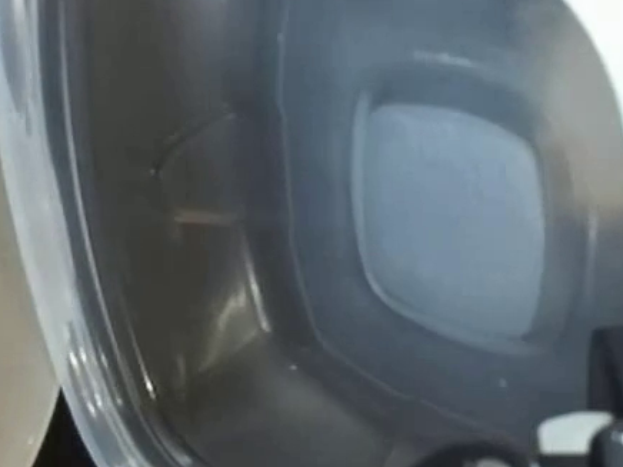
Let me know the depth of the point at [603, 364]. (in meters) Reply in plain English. In this image, the depth of the point at [603, 364] is roughly 0.152 m.
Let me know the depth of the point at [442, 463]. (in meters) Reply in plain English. In this image, the depth of the point at [442, 463] is roughly 0.120 m.
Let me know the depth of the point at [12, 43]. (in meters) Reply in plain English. In this image, the depth of the point at [12, 43] is roughly 0.220 m.
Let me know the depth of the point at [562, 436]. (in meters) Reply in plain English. In this image, the depth of the point at [562, 436] is roughly 0.137 m.
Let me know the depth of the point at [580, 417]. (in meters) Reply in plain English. In this image, the depth of the point at [580, 417] is roughly 0.143 m.
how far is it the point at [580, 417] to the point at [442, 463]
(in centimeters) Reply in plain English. The vector from the point at [580, 417] to the point at [442, 463] has a length of 3.3 cm.
